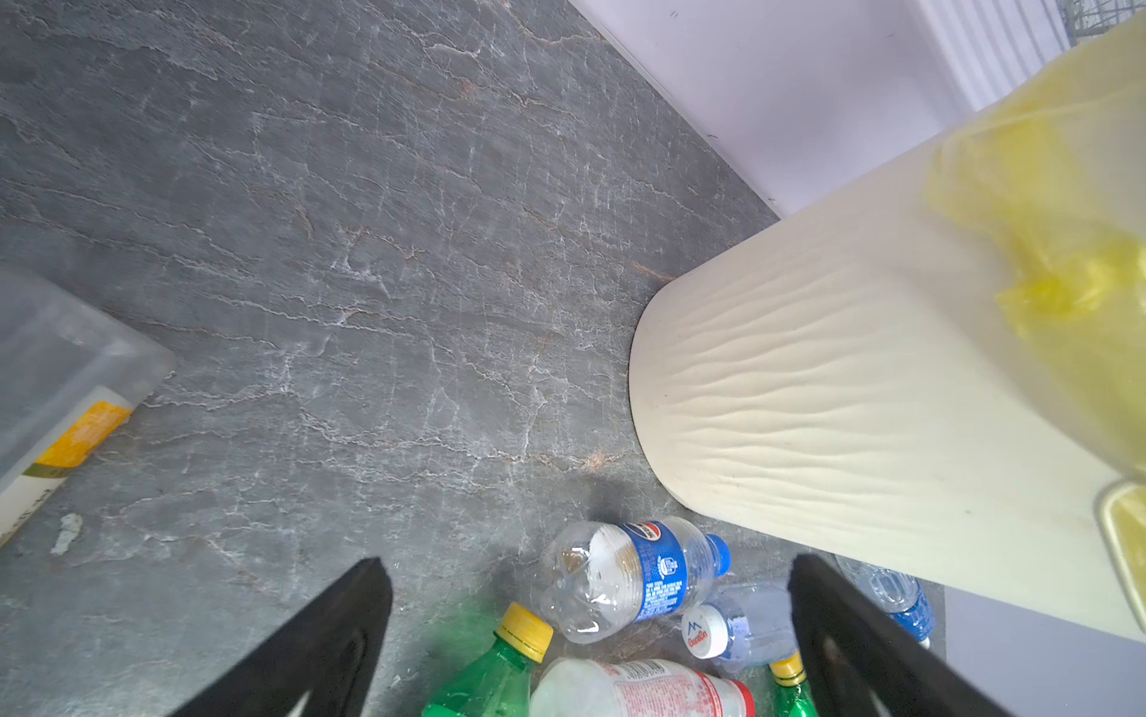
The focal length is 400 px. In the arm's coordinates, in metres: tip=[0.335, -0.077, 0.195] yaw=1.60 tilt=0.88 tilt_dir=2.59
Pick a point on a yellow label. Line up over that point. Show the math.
Yellow label: at (105, 414)
Going straight down, the gripper lands at: (407, 508)
Offset right in the image ≈ -0.122 m
Offset up in the image ≈ 0.044 m
Image right, in the arm's axes = (cos(yaw), sin(yaw)) = (cos(1.60), sin(1.60)) = (-0.029, 1.000)
Image up, in the arm's axes = (-sin(yaw), cos(yaw)) = (-1.000, -0.029)
Move = offset right * image right + offset up * image up = -0.122 * (-0.029, 1.000) + 0.044 * (-1.000, -0.029) = (-0.040, -0.123) m
Target = tip + move = (0.335, -0.077) + (-0.040, -0.123) = (0.295, -0.200) m
Length of the move = sqrt((-0.040)^2 + (-0.123)^2) = 0.129 m
Lined up to begin with (within 0.02 m)? 0.129 >= 0.02, so no
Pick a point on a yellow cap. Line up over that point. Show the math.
Yellow cap: at (523, 628)
Going straight down, the gripper lands at: (407, 508)
Offset right in the image ≈ 0.059 m
Offset up in the image ≈ -0.061 m
Image right, in the arm's axes = (cos(yaw), sin(yaw)) = (cos(1.60), sin(1.60)) = (-0.029, 1.000)
Image up, in the arm's axes = (-sin(yaw), cos(yaw)) = (-1.000, -0.029)
Move = offset right * image right + offset up * image up = 0.059 * (-0.029, 1.000) + (-0.061) * (-1.000, -0.029) = (0.059, 0.061) m
Target = tip + move = (0.335, -0.077) + (0.059, 0.061) = (0.394, -0.016) m
Length of the move = sqrt(0.059^2 + 0.061^2) = 0.085 m
Lined up to begin with (within 0.02 m)? 0.085 >= 0.02, so no
